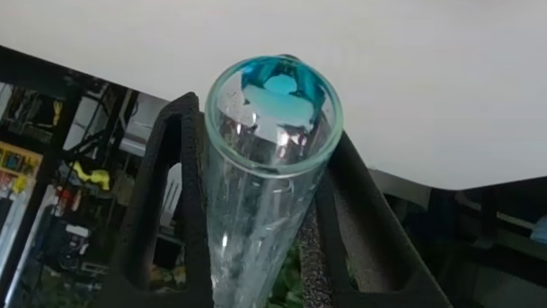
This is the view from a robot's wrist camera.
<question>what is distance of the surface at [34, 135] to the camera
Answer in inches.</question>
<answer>82.6</answer>
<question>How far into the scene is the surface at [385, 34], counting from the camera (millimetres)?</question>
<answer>251</answer>
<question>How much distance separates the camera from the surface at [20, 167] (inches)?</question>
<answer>84.8</answer>
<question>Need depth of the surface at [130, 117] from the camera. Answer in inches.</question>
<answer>110.3</answer>
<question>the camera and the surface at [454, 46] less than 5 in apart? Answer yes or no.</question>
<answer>No.</answer>
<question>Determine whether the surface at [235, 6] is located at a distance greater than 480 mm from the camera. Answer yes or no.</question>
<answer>No.</answer>
